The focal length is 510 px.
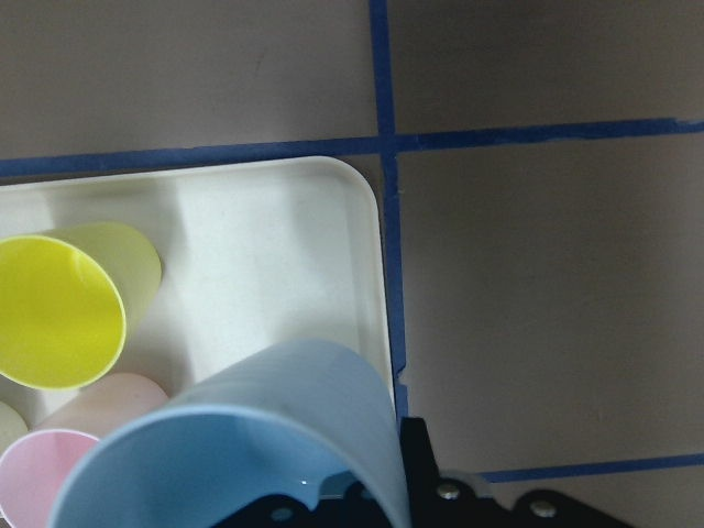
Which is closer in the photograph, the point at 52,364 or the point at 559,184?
the point at 52,364

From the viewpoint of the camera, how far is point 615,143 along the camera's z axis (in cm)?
30.3

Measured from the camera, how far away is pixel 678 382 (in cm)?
34.7

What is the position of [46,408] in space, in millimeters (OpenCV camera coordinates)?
(-199, 93, 325)

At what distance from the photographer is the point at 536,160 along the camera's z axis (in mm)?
303

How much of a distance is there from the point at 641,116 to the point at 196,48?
10.20 inches

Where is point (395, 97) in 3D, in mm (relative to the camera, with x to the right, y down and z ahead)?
(22, -95, 291)

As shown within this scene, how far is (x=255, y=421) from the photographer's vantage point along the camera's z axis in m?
0.177

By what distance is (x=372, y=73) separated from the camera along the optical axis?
28.7 centimetres

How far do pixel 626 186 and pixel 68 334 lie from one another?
1.071 ft

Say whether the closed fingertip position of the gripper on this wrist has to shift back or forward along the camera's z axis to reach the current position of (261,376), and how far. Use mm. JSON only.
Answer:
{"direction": "back", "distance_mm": 19}

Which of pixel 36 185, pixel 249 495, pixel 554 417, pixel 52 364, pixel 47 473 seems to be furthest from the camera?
pixel 554 417

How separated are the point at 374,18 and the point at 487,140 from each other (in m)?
0.094

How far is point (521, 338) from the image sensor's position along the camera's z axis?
0.334 metres

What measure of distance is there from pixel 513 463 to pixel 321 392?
0.276 m

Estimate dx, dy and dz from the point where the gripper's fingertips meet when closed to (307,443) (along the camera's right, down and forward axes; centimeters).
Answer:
(-3.0, 0.7, 2.3)

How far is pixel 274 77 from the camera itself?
11.27 inches

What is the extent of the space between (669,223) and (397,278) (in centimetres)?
17.3

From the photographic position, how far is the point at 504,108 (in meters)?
0.295

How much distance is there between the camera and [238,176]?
0.975 feet

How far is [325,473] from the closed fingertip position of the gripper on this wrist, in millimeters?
36

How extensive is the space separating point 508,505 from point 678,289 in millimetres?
191

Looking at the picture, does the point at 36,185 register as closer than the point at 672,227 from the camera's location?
Yes

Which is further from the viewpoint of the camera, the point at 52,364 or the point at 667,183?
the point at 667,183

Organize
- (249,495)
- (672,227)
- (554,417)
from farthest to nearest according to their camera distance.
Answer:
1. (554,417)
2. (672,227)
3. (249,495)

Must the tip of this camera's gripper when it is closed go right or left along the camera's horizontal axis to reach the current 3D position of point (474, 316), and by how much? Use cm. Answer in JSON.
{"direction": "right", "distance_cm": 6.4}

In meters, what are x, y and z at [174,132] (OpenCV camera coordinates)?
(-0.105, -0.075, 0.292)
